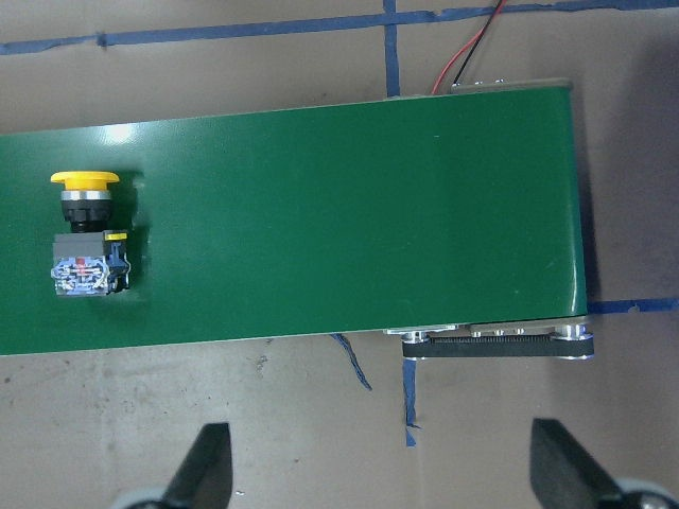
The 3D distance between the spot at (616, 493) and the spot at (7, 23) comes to 51 cm.
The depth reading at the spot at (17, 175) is 34 cm.
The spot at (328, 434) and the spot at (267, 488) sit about 7 cm from each other.
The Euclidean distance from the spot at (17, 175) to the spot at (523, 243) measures 34 cm.
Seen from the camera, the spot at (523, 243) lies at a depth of 32 cm.
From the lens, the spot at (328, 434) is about 40 cm away.
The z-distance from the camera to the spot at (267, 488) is 40 cm.
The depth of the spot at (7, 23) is 41 cm.
